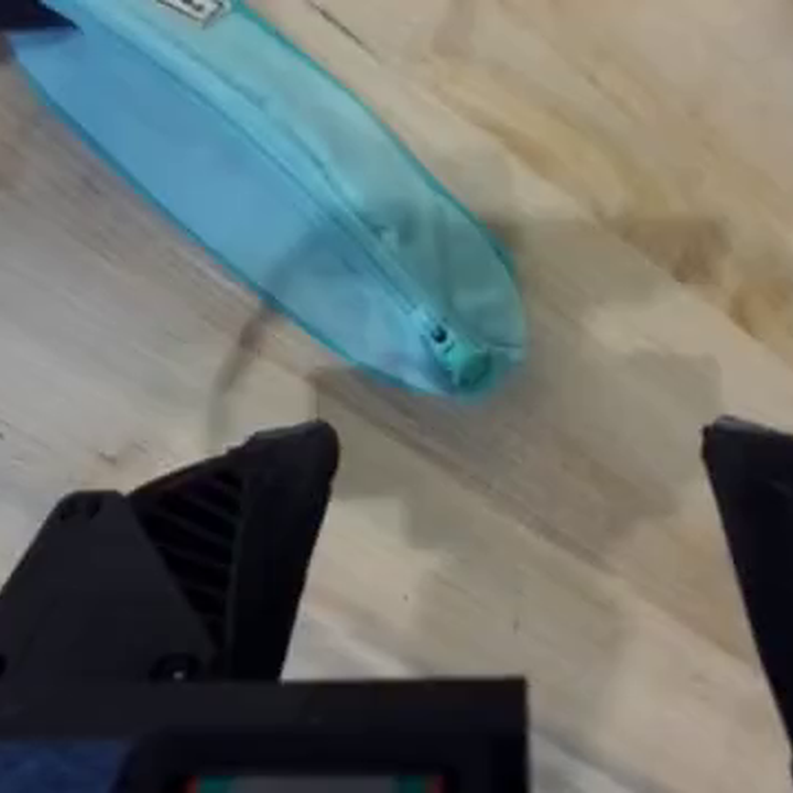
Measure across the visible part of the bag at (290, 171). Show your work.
True size ≈ 8.2 cm
Opposite edges: (216, 255), (356, 97)
Apparent size = √((356 − 216)² + (255 − 97)²) = 211 px
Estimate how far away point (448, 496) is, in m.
0.380
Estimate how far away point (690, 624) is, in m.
0.411
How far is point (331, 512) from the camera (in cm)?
37.2
